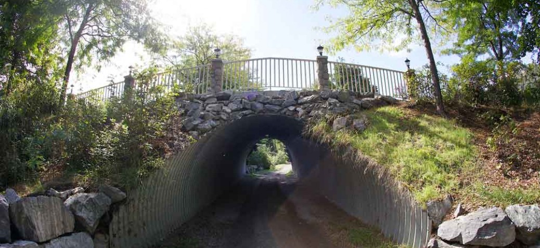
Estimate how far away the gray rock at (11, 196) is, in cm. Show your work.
Endpoints: (7, 188), (15, 201)
Physical span: about 25.1 cm
Span in the image = sqrt((15 - 7)^2 + (201 - 188)^2) = 15 px
Focal length: about 320 px
Depth = focal length * physical span / span in the image = 320 * 25.1 / 15 = 535.5 cm
